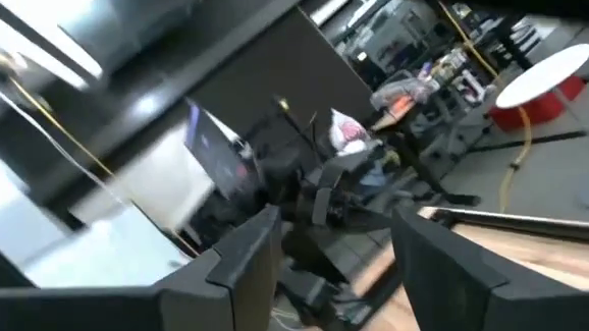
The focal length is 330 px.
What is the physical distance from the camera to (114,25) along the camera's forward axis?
9.597ft

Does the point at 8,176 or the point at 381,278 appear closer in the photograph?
the point at 381,278

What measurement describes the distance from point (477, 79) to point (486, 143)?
1.316 m

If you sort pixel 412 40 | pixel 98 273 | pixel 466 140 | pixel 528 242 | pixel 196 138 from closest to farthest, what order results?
pixel 528 242 < pixel 196 138 < pixel 98 273 < pixel 466 140 < pixel 412 40

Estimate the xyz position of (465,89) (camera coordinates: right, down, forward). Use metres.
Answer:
(2.011, -0.900, 3.773)

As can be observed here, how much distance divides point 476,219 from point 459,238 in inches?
28.65

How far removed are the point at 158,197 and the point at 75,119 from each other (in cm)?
109.9

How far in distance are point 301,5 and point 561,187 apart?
3262 mm

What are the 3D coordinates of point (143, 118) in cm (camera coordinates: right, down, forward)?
(-153.8, -47.8, 340.0)

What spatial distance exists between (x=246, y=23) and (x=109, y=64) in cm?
146.6

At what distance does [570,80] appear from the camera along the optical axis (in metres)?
2.487

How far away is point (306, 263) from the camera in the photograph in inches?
41.63

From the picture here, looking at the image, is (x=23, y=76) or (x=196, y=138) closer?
(x=196, y=138)

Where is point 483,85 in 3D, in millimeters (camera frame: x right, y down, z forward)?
(2330, -992, 3933)

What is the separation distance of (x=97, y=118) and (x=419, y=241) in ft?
12.618

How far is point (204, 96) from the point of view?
11.741 ft

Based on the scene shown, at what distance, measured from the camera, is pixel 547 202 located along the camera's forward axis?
178.4 centimetres

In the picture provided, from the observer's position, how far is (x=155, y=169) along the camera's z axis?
134.34 inches

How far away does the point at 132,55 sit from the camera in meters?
3.430

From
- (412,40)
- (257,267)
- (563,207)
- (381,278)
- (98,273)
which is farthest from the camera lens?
(412,40)

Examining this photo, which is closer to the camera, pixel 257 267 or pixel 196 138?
pixel 257 267

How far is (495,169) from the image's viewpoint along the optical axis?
249.6cm

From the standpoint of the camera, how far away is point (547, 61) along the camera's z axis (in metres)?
1.542
